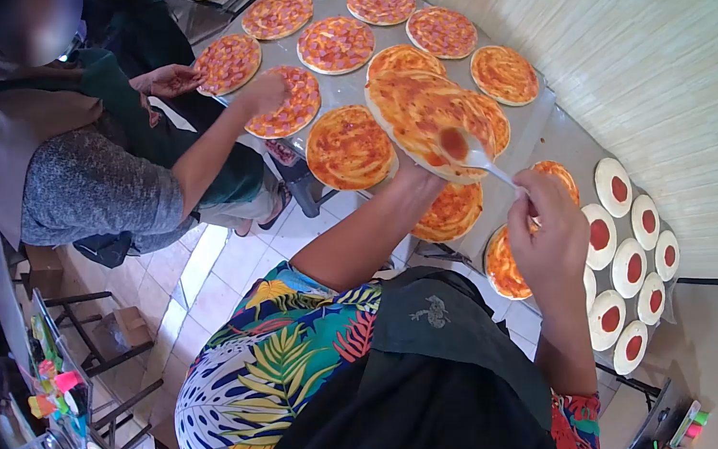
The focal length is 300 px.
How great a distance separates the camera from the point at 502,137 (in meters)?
0.624

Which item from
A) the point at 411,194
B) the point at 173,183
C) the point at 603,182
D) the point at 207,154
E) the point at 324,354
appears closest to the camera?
the point at 324,354

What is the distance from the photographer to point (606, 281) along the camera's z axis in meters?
0.655

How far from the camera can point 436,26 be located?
0.672 metres

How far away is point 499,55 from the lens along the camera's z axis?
66.0 centimetres

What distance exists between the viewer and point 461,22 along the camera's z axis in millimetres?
664

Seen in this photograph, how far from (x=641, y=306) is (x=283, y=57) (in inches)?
54.74

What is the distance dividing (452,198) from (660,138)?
0.718 meters

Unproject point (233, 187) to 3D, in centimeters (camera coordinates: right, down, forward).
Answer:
(-33.7, -9.7, 73.3)

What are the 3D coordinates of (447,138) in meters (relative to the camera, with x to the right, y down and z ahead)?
(0.089, -0.088, 0.284)

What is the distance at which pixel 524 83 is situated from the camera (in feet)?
2.113

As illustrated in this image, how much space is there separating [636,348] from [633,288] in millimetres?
252

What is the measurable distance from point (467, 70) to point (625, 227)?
0.726 metres

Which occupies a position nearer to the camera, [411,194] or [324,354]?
[324,354]

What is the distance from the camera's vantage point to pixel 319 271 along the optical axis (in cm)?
35.0

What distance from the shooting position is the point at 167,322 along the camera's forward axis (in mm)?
1326

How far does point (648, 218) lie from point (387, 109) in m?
1.056

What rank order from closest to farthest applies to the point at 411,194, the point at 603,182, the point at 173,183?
the point at 411,194 < the point at 173,183 < the point at 603,182

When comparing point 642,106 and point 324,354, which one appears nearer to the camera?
point 324,354

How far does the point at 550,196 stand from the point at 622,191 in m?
0.861

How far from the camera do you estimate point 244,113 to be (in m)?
0.481

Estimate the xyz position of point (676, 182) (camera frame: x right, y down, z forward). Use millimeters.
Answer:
(1078, -154, 554)
